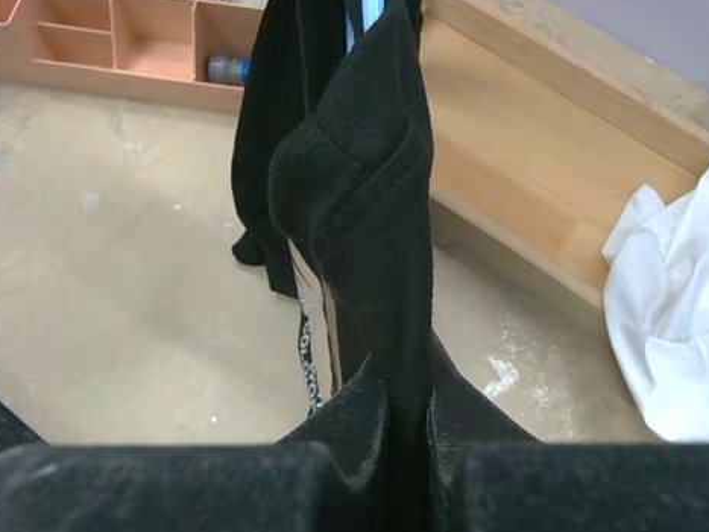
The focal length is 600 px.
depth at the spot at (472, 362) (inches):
21
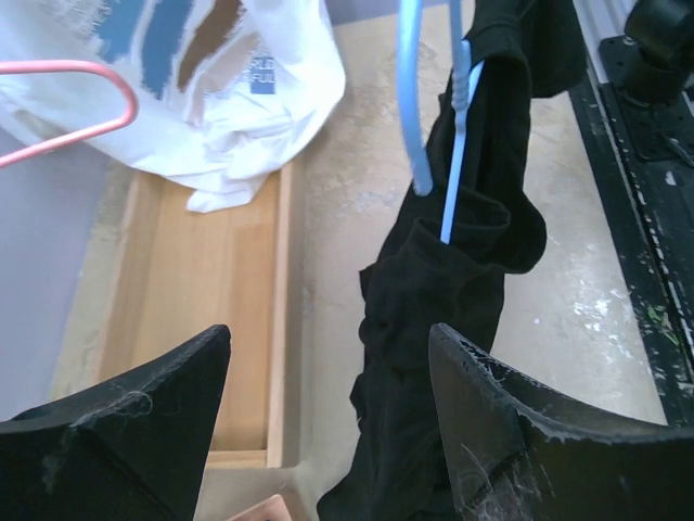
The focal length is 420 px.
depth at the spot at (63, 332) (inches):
23
